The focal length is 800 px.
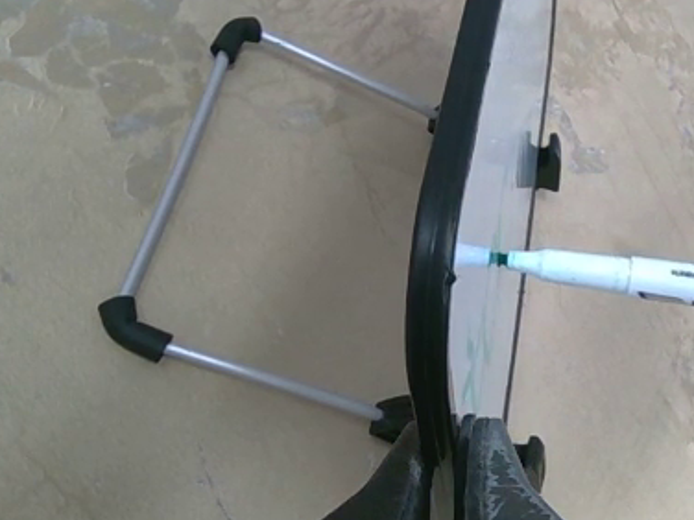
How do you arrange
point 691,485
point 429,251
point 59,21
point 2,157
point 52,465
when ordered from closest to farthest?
point 429,251 → point 52,465 → point 2,157 → point 59,21 → point 691,485

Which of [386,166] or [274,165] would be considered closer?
[274,165]

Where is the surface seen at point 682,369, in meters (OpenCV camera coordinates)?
(0.179, 0.058, 0.399)

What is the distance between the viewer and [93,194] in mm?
301

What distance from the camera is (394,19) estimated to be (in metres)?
0.419

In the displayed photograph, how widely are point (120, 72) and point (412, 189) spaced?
0.421 ft

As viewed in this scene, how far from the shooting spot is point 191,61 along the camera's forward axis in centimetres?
34.8

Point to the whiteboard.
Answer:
(502, 131)

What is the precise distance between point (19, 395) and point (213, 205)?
0.324ft

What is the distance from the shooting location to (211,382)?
28.7 cm

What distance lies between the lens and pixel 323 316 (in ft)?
1.045

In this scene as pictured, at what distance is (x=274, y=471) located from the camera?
281 mm

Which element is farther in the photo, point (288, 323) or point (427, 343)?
point (288, 323)

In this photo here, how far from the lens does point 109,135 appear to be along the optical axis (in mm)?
315

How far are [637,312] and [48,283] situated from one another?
0.915ft

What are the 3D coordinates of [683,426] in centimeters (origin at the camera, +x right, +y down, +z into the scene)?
(17.2, 8.5, 38.0)

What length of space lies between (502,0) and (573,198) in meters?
0.304

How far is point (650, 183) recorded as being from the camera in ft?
1.513
